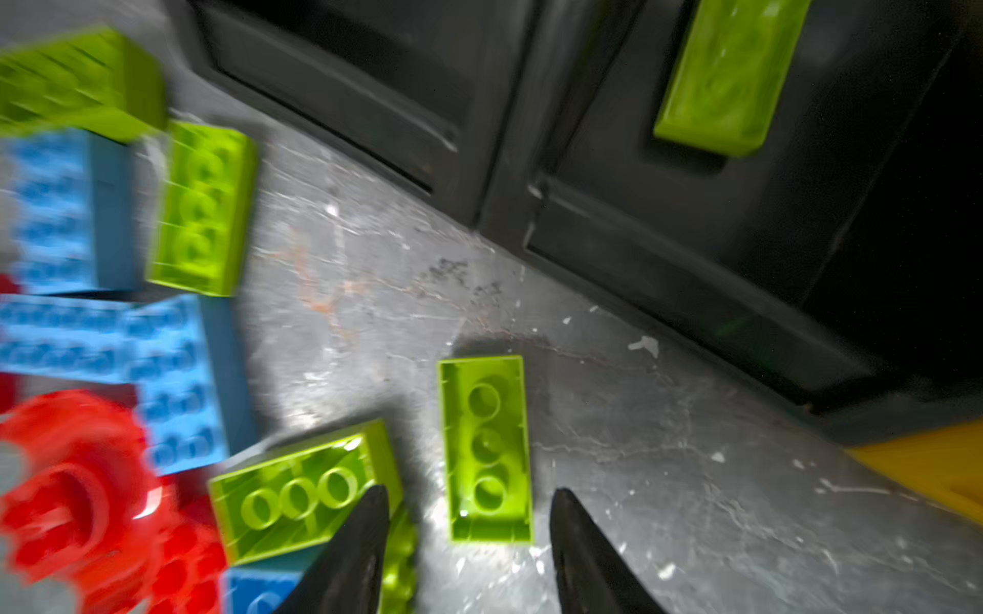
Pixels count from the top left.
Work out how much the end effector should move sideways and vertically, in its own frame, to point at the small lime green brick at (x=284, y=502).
7 centimeters left and 3 centimeters down

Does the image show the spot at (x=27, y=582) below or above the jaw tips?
below

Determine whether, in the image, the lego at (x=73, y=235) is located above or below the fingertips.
above

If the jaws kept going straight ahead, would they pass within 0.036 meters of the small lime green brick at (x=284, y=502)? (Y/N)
N

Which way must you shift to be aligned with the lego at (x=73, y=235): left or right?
left

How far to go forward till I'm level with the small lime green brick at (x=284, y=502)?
2 centimeters

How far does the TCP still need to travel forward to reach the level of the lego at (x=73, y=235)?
8 centimeters

